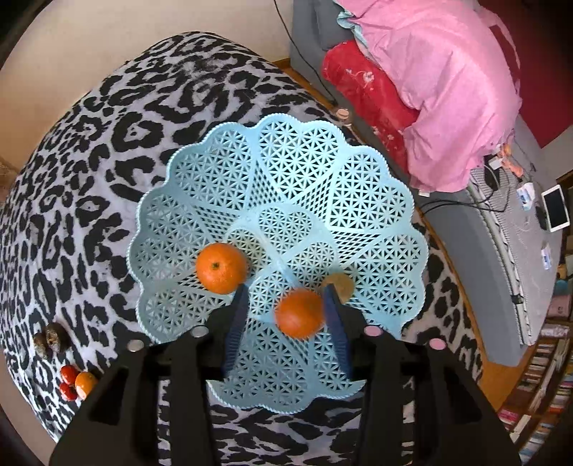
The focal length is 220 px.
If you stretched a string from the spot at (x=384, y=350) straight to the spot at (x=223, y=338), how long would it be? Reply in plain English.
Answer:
The distance from the spot at (x=384, y=350) to the spot at (x=223, y=338) is 62 mm.
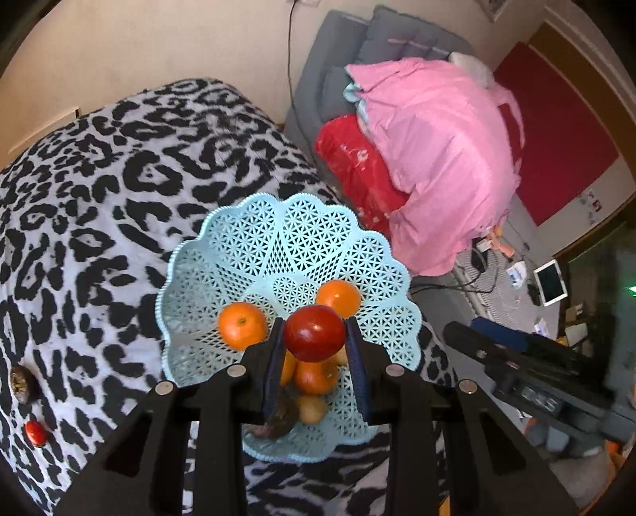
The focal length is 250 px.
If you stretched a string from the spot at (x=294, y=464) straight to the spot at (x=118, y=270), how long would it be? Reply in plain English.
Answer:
The distance from the spot at (x=294, y=464) to the spot at (x=118, y=270) is 240 mm.
